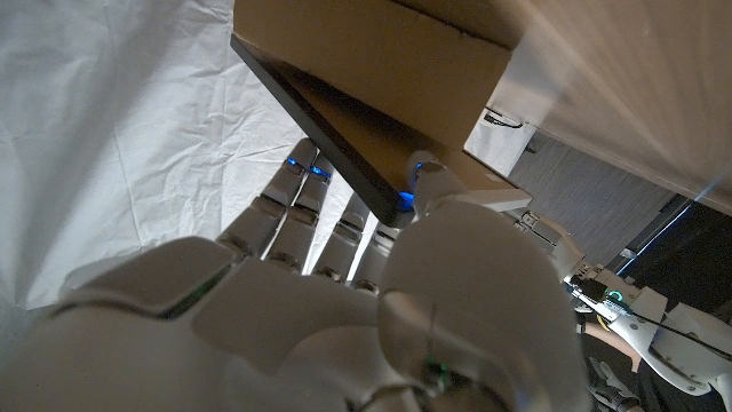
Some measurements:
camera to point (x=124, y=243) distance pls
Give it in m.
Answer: roughly 0.714 metres
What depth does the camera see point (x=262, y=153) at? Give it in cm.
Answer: roughly 71.5 centimetres
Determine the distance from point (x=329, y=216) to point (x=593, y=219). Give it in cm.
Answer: roughly 175.4 centimetres
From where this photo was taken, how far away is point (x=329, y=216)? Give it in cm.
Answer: roughly 93.8 centimetres
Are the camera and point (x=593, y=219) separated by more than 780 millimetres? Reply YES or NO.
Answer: YES
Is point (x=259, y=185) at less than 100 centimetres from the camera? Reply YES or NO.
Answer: YES
